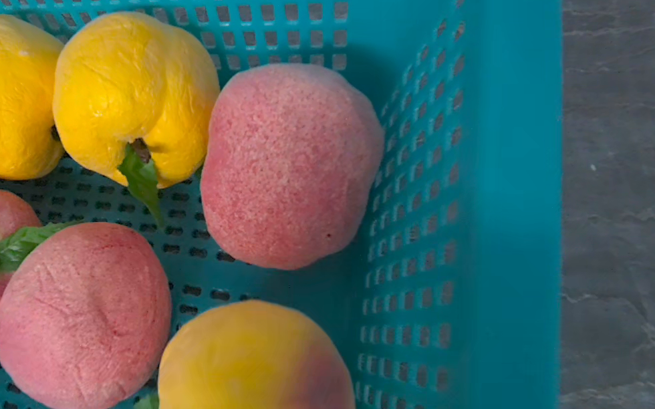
Which is closer to where the photo was taken from, the spot at pixel (212, 285) or the spot at pixel (326, 138)? Answer in a sentence.
It's the spot at pixel (326, 138).
So how far away from us is the spot at pixel (61, 262) in this picture? Roughly is fine. Tell me briefly.
6 inches or so.
Please estimate how far the spot at pixel (212, 285) lies from the spot at pixel (299, 226). Roughly is fine. Answer in a sentence.
I get 3 inches.
Relative to the camera, is the spot at pixel (539, 254) farther off than the spot at pixel (299, 226)? Answer yes or no.
No.
I'd like the distance from the camera to the spot at pixel (114, 71). Roughly is fine. Answer in a sentence.
I'd estimate 7 inches.
How much distance separates the camera from the spot at pixel (5, 88)? Roughly is fine. Answer in a sentence.
It's 7 inches away.
How long would a straight line from the spot at pixel (114, 71) to the spot at pixel (326, 138) be? Roughly is fine. Tell me briefly.
Roughly 3 inches.
